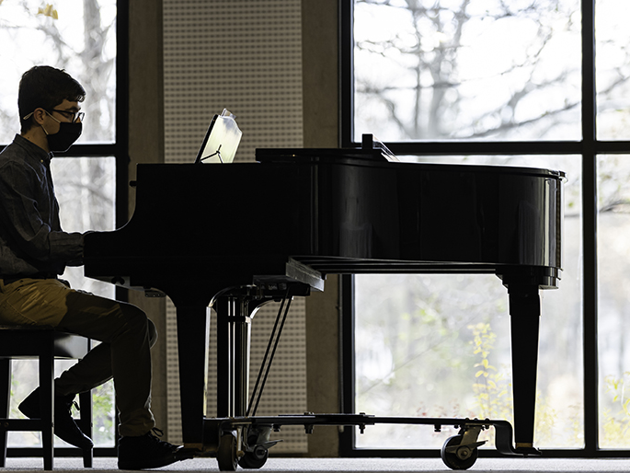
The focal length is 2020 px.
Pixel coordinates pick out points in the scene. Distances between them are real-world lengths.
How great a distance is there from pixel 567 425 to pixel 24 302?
3.34 metres

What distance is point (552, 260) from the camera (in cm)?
678

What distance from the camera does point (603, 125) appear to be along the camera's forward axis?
9.22 meters

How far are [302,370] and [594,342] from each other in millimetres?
1312

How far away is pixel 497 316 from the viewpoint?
914 centimetres

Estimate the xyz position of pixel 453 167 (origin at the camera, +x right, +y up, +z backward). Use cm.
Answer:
(44, 21, -633)

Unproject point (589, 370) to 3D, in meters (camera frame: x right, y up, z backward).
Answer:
(1.22, -0.60, -8.99)

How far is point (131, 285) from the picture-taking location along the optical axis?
6.03 metres

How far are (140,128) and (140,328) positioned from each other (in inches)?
120

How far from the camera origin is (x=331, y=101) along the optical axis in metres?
9.22

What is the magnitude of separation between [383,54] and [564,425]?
6.27 ft

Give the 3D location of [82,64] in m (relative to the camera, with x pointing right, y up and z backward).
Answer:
(-1.10, 0.81, -9.51)

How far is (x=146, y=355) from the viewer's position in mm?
6396

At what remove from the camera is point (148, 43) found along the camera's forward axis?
9.37 meters

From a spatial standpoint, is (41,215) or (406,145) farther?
(406,145)

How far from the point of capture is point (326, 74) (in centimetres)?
925

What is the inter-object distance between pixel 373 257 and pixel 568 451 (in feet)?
10.4

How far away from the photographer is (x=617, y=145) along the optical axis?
9145mm

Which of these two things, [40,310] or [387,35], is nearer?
[40,310]

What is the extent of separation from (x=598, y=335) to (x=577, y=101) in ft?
3.54
